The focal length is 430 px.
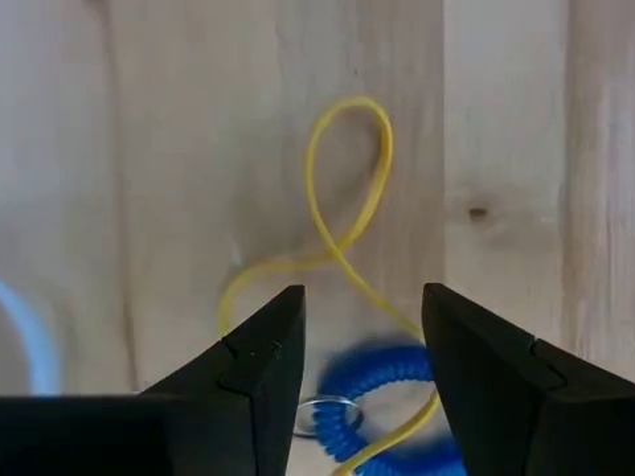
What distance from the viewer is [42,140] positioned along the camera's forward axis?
0.398 feet

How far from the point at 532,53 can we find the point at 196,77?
0.088 meters

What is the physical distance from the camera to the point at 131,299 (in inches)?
5.01

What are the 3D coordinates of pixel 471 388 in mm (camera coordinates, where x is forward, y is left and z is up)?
(79, -29, -28)

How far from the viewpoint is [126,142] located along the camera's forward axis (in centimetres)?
11.9

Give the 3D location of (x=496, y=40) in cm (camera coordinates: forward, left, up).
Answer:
(10.7, -4.6, 5.0)

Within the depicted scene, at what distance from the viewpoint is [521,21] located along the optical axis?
0.106 meters

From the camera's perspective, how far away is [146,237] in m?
0.123

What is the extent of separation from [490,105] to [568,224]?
0.127 ft

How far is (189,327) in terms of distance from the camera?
127mm

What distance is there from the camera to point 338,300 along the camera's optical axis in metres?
0.122

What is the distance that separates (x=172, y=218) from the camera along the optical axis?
0.122m

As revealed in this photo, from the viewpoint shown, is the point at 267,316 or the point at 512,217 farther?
the point at 512,217

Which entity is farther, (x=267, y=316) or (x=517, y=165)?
(x=517, y=165)

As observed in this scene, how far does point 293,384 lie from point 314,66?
7.8 cm

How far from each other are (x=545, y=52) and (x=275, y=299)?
0.300 feet

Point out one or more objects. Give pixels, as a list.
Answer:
- blue coiled ring (382,396)
- twisted yellow rubber band (355,198)
